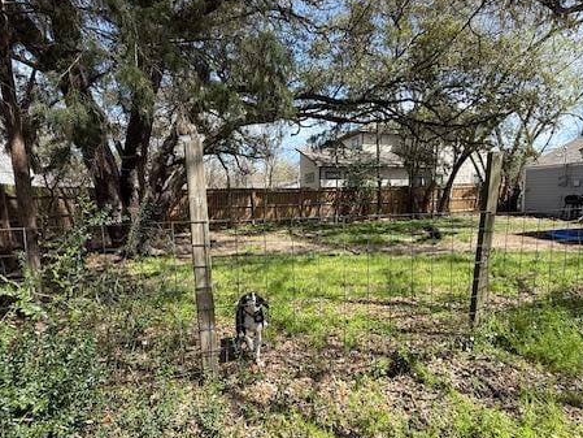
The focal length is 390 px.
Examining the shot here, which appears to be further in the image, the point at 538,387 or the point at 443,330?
the point at 443,330

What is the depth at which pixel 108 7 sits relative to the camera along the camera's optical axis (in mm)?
3435

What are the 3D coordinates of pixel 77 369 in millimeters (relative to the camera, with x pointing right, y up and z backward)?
(-984, -698, -1796)

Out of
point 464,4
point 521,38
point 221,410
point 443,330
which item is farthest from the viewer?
point 521,38

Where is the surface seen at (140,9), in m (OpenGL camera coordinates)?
(-1.30, 1.80, -3.51)

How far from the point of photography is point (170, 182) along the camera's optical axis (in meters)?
9.04

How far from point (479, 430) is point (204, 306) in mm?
1737

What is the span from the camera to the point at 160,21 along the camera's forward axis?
3.69 meters

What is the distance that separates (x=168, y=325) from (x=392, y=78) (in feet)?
22.4

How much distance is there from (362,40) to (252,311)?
6765 millimetres

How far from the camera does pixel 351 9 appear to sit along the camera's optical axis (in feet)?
25.4

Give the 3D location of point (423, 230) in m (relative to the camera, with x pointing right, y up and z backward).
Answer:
(4.06, -0.38, -11.65)

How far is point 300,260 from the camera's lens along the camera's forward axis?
6.91 metres

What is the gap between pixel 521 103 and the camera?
11129mm

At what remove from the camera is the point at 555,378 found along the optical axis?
2531 mm

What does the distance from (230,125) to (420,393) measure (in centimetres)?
467

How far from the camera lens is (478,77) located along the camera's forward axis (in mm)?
10573

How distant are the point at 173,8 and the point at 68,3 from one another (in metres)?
0.88

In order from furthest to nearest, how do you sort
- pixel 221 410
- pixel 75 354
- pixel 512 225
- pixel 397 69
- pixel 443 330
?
pixel 512 225, pixel 397 69, pixel 443 330, pixel 221 410, pixel 75 354

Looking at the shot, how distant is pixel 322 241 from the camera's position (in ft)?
33.1

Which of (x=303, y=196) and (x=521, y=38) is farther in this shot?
(x=303, y=196)

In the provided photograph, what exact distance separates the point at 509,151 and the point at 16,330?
19097 millimetres

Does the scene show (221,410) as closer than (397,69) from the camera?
Yes
